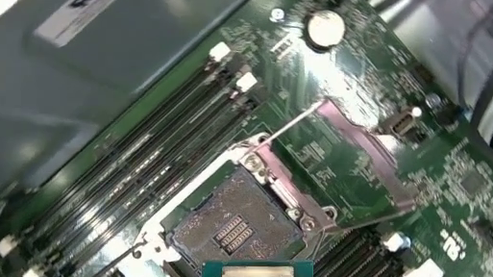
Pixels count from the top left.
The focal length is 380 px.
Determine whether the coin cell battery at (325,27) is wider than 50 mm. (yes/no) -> no
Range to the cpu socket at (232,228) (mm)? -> approx. 213 mm
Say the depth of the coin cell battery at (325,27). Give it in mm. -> approx. 207 mm
